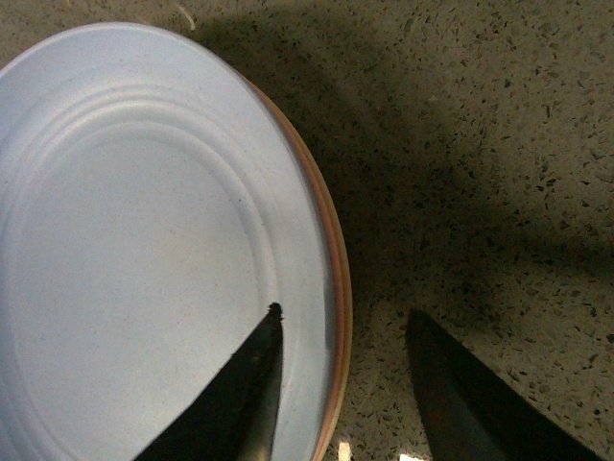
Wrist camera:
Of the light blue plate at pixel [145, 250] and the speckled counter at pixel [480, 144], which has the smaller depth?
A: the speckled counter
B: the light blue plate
A
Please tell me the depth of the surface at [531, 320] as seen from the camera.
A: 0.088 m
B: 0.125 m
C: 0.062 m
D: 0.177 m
B
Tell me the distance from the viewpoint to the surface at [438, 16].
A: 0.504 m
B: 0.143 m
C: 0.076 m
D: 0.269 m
B
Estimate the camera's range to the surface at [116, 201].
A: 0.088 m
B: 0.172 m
B
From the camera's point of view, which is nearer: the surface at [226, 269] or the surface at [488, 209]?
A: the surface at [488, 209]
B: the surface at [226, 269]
A
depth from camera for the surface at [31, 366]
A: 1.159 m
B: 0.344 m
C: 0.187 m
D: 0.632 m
C
